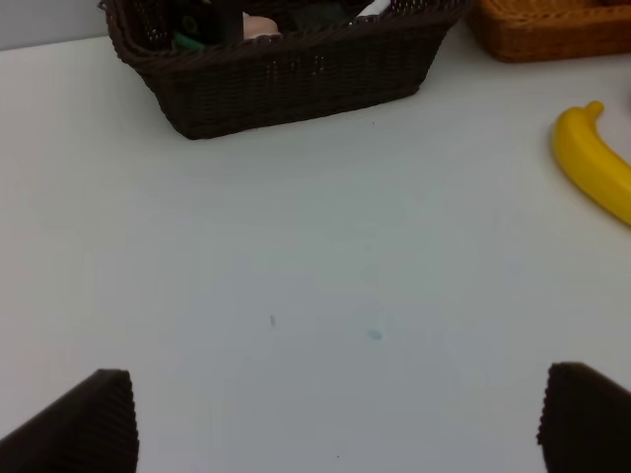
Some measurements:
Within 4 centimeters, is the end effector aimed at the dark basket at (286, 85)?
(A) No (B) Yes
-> (B) Yes
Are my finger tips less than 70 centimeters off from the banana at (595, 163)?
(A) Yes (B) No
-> (A) Yes
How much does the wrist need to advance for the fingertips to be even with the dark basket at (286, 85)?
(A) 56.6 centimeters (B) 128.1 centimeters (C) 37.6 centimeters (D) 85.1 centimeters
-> (C) 37.6 centimeters
